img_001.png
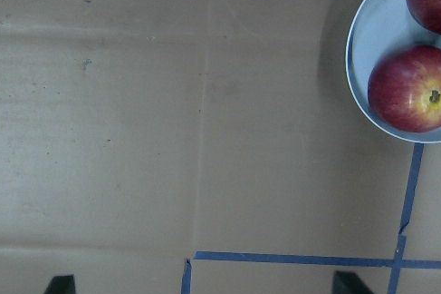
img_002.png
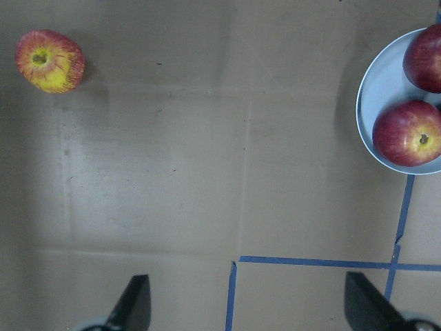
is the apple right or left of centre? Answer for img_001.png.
right
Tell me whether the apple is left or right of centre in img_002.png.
left
